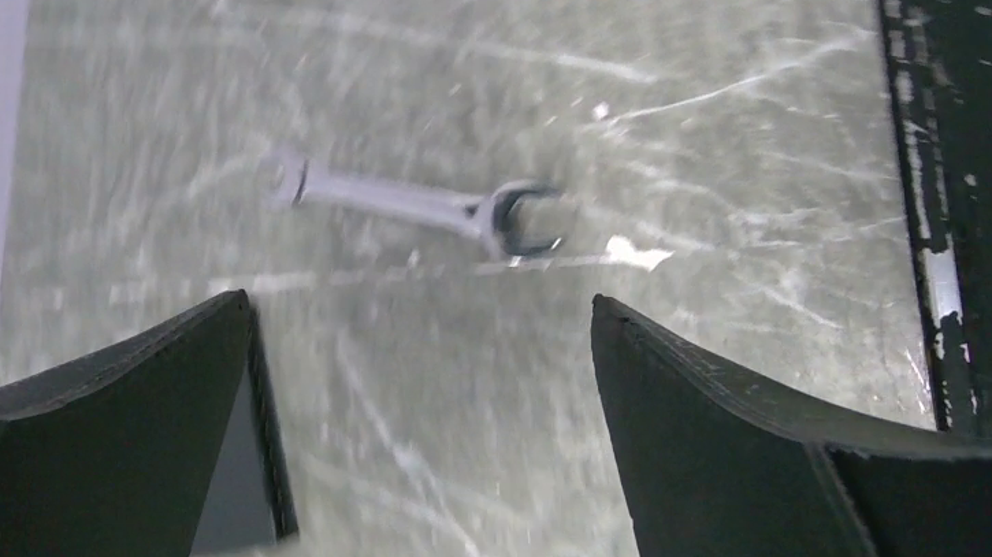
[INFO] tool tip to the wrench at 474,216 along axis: 0.15 m.
